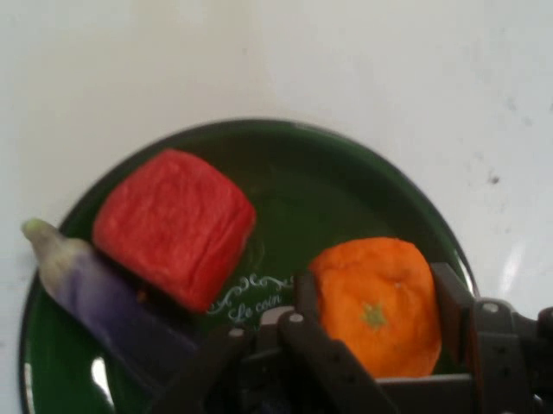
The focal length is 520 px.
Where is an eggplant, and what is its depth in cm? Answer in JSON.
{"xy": [78, 278], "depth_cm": 24.4}
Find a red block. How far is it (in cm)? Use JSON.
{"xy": [175, 223], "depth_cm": 23.2}
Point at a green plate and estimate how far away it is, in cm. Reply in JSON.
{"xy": [321, 191], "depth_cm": 28.6}
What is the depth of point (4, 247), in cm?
29.2
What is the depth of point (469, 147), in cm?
30.1
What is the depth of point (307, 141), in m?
0.277
